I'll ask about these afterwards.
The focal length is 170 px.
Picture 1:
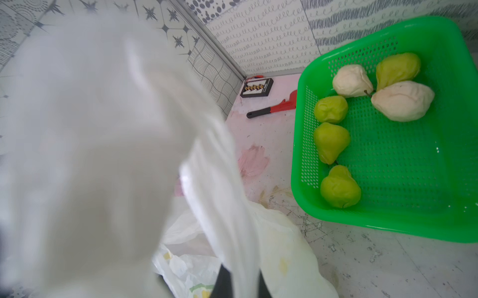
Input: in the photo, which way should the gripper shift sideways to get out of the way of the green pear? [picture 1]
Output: Left.
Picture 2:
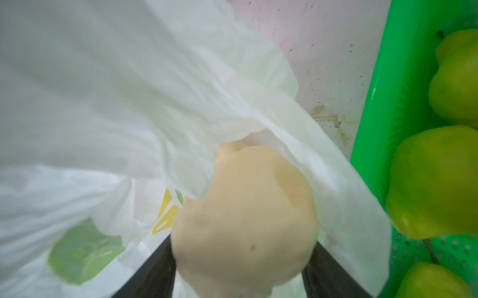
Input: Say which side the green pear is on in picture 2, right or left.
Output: Right.
